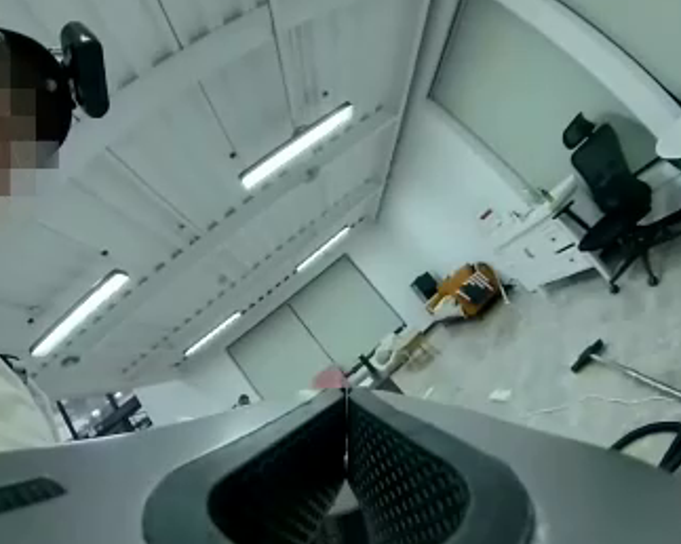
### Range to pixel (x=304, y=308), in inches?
approx. 209.8 in

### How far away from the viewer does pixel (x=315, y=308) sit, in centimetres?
approx. 533.8 cm

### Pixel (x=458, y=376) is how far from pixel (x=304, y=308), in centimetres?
approx. 283.3 cm

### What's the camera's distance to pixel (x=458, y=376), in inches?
approx. 127.1 in

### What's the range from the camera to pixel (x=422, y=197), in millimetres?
approx. 4776 mm

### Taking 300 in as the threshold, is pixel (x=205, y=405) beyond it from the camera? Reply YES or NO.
NO

